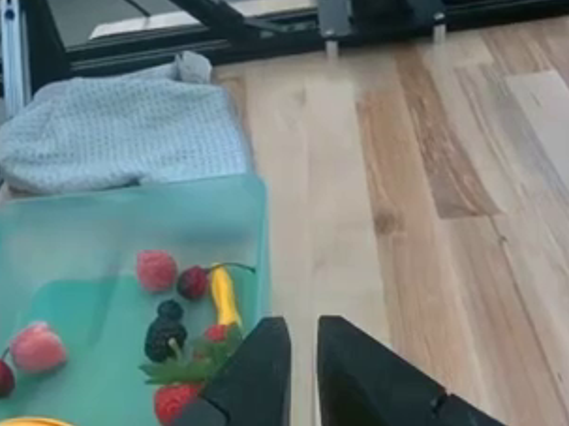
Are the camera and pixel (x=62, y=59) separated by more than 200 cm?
Nope.

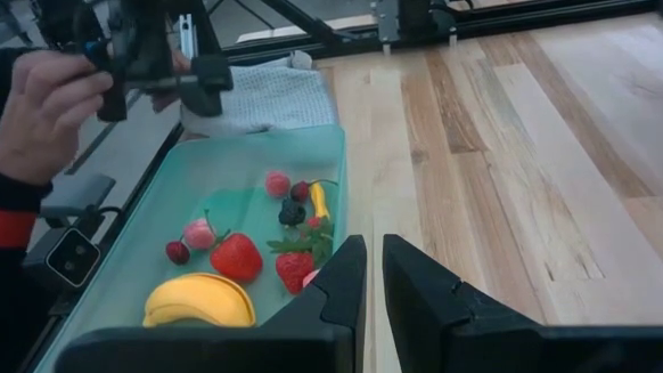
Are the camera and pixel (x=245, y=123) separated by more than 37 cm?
Yep.

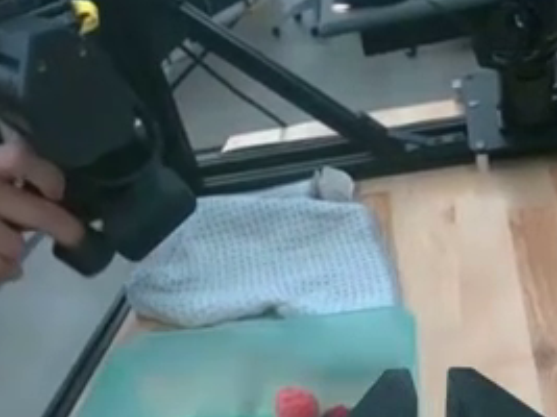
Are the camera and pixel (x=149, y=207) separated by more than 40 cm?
Nope.

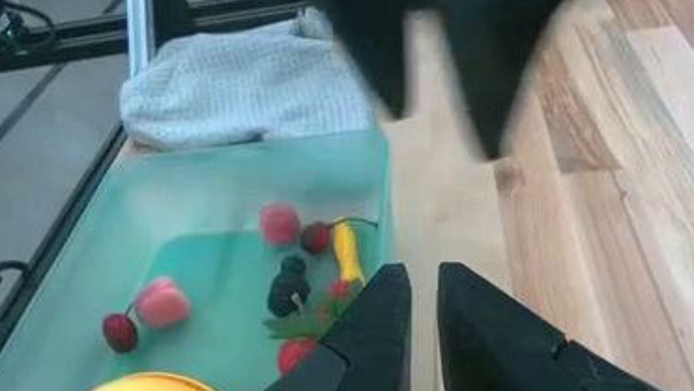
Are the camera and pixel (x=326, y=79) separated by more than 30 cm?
Yep.

